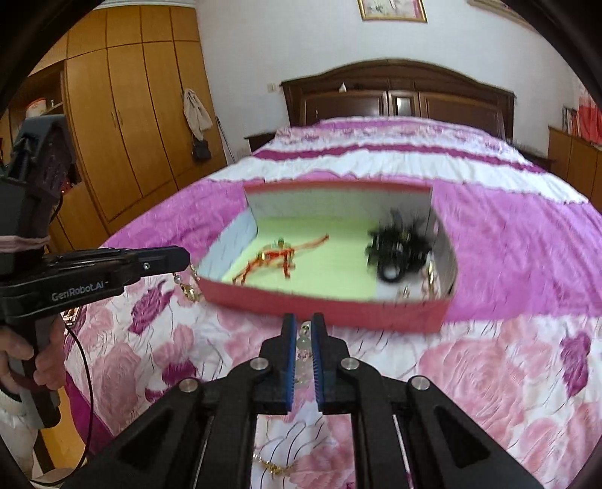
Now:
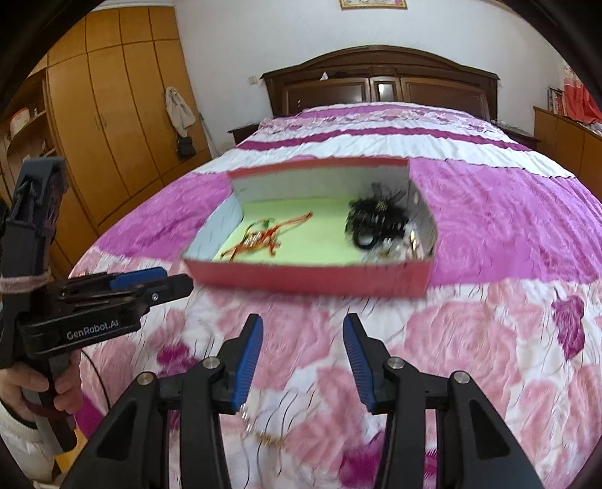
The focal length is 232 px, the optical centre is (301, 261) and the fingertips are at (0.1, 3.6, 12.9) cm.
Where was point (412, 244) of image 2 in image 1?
[430, 276]
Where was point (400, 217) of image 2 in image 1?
[421, 247]
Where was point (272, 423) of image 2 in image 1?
[278, 452]
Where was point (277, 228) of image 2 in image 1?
[293, 250]
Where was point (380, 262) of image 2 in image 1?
[399, 299]
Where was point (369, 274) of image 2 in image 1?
[386, 309]
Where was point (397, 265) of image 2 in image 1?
[417, 303]
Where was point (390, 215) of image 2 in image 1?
[411, 245]
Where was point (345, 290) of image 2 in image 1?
[360, 323]
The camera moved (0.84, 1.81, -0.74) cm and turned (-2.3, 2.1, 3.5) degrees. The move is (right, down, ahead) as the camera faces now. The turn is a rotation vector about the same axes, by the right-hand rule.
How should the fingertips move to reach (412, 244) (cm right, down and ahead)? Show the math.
Same point in image 1: (430, 276)
Lens distortion: too large to triangulate
Depth ≈ 24.1 cm
Right of the camera ≈ 12.6 cm
Down from the camera ≈ -1.9 cm
Offset = (right, down, depth) - fingertips = (12.6, -1.9, 24.1) - (0.1, 3.6, 12.9) = (12.5, -5.5, 11.2) cm
Between the fingers? no
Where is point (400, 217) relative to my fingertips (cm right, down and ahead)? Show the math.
Same point in image 1: (421, 247)
Lens distortion: too large to triangulate
Depth ≈ 24.8 cm
Right of the camera ≈ 11.5 cm
Down from the camera ≈ -5.1 cm
Offset = (right, down, depth) - fingertips = (11.5, -5.1, 24.8) - (0.1, 3.6, 12.9) = (11.4, -8.7, 11.9) cm
Between the fingers? no
